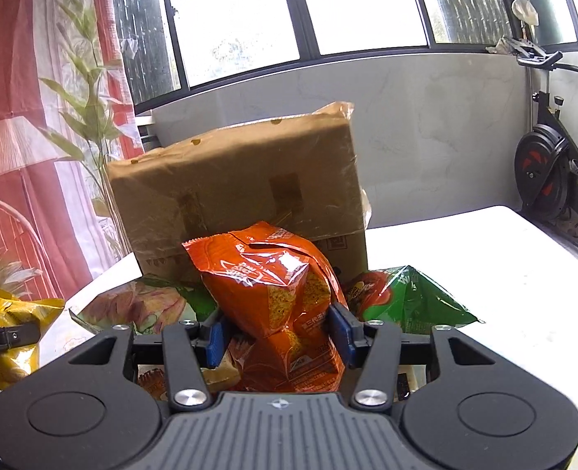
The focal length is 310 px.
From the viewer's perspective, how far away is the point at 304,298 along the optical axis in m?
0.125

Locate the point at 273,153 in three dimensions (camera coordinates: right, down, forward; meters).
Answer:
(-0.014, -0.077, 0.286)

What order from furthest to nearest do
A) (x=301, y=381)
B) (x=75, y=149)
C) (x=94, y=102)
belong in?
(x=94, y=102)
(x=75, y=149)
(x=301, y=381)

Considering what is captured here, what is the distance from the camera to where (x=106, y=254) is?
72.8cm

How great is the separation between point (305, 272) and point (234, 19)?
182.3cm

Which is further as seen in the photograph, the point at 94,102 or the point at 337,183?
the point at 94,102

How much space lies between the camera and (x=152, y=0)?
1375 millimetres

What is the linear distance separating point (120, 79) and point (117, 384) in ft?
3.435

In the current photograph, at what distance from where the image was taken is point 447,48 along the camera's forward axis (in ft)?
4.518

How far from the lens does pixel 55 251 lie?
0.557m

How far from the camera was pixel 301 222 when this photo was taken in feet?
1.019

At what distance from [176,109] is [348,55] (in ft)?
3.238

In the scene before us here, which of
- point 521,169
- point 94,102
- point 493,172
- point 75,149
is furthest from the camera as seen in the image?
point 493,172

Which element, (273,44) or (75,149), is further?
(273,44)

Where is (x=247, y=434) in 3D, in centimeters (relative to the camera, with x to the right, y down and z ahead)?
(-0.7, 3.5, 4.6)

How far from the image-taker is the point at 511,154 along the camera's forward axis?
1469mm

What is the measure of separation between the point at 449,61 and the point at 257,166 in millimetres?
1635

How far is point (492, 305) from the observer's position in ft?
0.938

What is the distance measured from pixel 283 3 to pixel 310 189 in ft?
5.467

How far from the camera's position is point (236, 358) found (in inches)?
4.72

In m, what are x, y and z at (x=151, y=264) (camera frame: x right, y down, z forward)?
(-0.178, 0.038, 0.372)

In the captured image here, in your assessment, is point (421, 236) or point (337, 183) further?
point (421, 236)

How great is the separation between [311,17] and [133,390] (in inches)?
73.01
